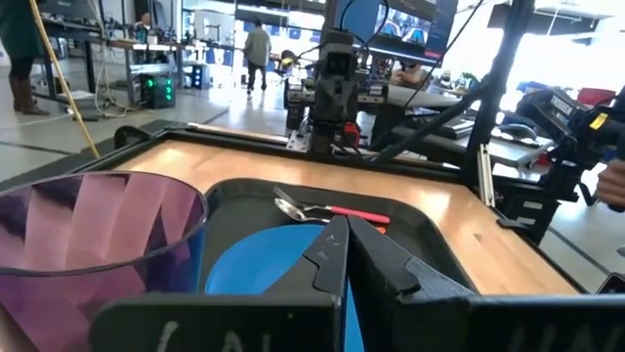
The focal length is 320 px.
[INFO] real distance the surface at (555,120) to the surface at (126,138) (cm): 98
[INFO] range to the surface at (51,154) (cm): 260
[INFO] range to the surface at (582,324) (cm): 4
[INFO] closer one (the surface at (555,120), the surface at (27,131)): surface at (555,120)
